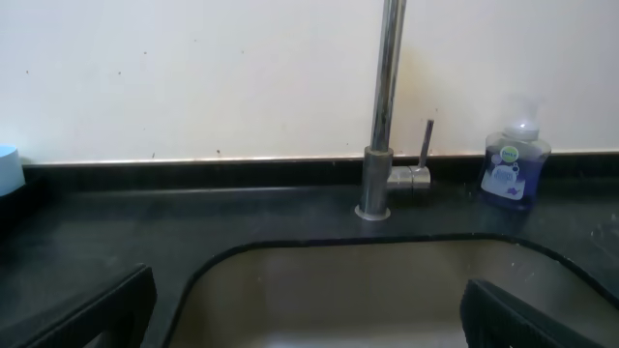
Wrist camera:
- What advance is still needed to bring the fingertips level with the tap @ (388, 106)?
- Ignoring sideways offset, the tap @ (388, 106) is ahead of the fingertips along the approach axis by 31.5 centimetres.
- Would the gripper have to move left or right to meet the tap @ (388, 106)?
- With the gripper as reference, the tap @ (388, 106) sits to the right.
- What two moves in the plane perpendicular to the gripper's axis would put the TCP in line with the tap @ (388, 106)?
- Aligning the claw with the tap @ (388, 106) in gripper coordinates takes 9.2 centimetres right and 3.2 centimetres down.
